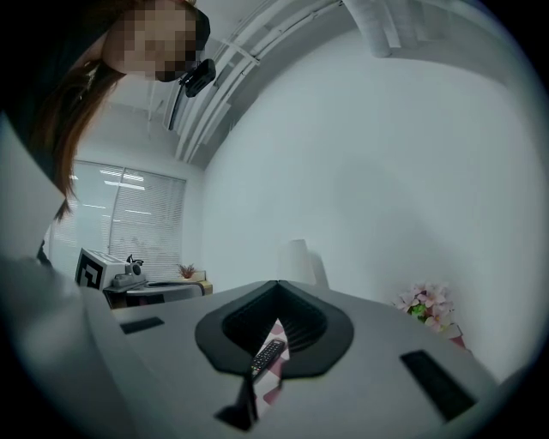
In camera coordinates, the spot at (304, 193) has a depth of 611 mm.
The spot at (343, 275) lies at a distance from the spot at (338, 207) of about 266 mm.
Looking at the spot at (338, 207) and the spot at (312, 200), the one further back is the spot at (312, 200).
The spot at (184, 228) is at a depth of 1761 mm.
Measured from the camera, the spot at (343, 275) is 439 mm away.
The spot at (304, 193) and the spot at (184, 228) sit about 1951 mm from each other.
